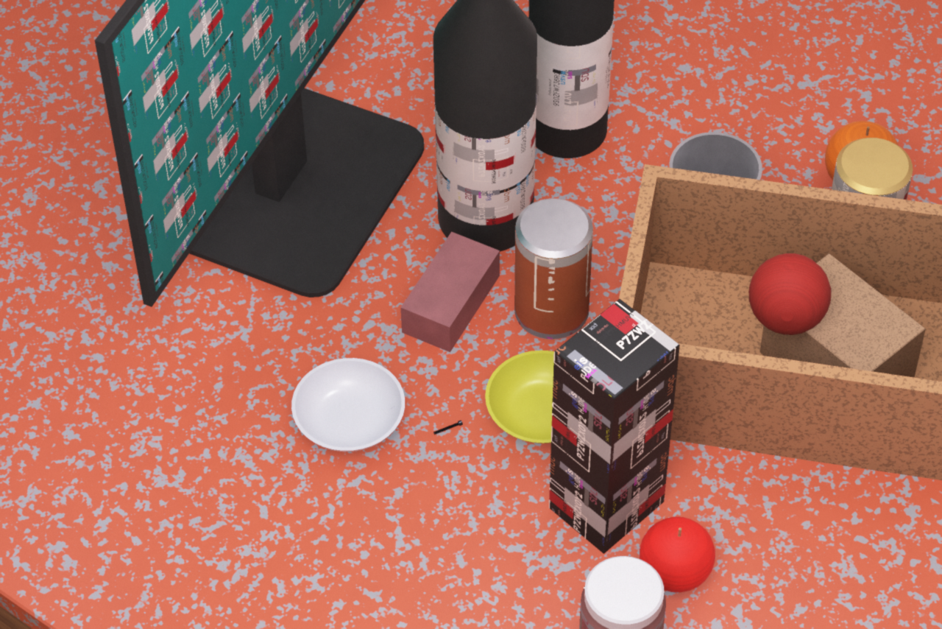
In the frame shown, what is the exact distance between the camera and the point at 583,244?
80.85 inches

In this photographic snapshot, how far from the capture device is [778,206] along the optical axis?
209.9 centimetres

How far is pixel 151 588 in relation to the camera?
1990 mm

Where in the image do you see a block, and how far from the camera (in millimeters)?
(450,292), 2130 millimeters

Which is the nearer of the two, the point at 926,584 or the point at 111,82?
the point at 111,82

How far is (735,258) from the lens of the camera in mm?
2165

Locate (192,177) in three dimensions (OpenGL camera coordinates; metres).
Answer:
(-0.229, 0.112, -1.998)

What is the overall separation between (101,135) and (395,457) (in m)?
0.465

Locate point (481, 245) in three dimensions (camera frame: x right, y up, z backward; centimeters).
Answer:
(0.9, 6.1, -216.1)

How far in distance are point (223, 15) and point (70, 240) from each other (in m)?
0.363

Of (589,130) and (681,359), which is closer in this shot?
(681,359)

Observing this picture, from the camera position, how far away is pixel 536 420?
2.085 m

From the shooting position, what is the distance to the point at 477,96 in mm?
2038

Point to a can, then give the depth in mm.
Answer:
[553, 268], 2058 mm

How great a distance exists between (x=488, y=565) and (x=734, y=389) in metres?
0.249

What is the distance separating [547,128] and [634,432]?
0.440 meters

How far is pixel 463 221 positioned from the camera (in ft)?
7.134

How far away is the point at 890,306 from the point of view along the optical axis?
6.770 ft

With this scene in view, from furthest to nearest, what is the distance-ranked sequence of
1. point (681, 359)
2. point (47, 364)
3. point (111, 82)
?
point (47, 364) → point (681, 359) → point (111, 82)
